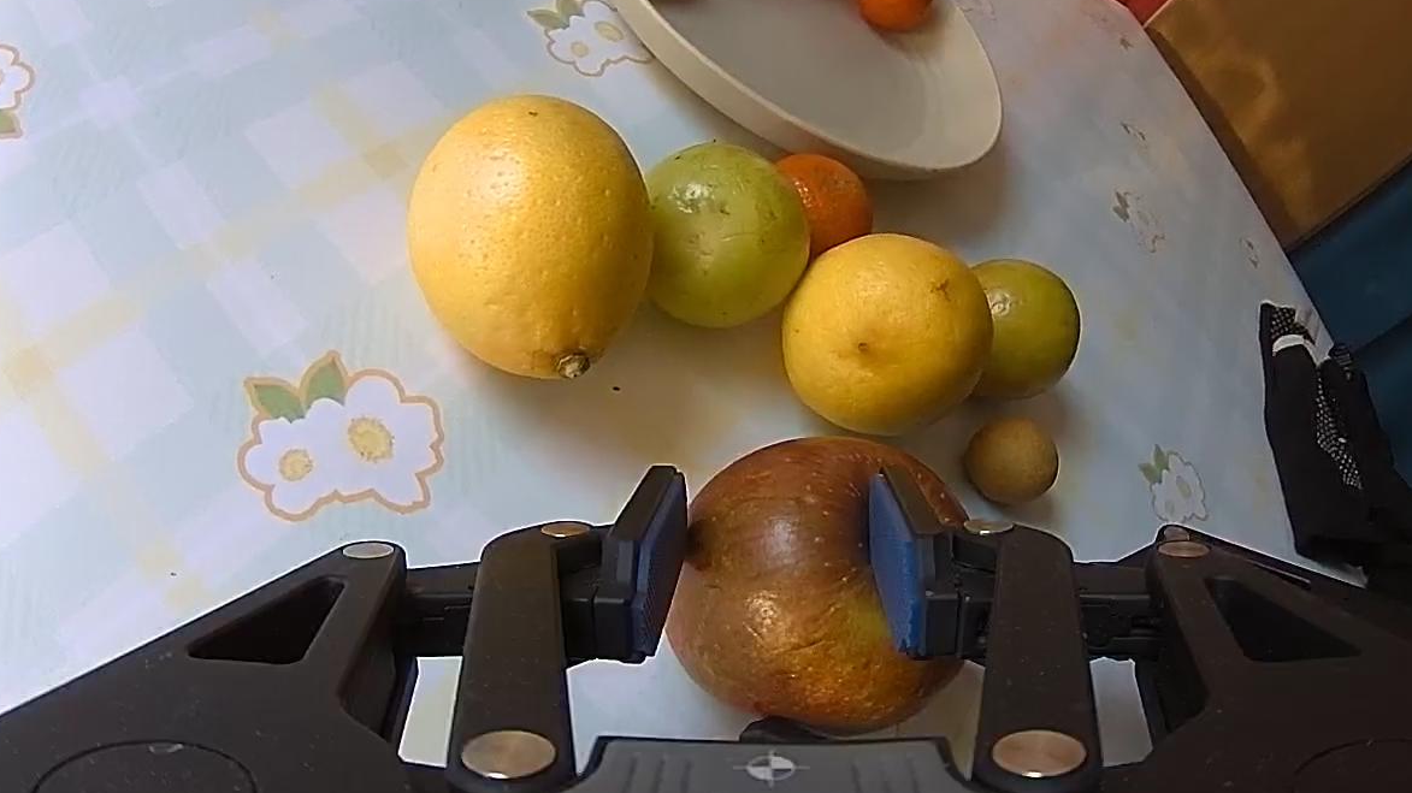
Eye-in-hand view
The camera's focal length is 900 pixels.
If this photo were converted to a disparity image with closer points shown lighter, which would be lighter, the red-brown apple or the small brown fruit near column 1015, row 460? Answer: the red-brown apple
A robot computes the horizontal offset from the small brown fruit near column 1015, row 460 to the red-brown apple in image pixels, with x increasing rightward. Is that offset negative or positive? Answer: negative
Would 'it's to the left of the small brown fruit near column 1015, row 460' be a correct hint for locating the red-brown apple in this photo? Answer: yes
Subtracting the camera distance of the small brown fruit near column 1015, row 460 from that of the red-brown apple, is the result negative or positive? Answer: negative
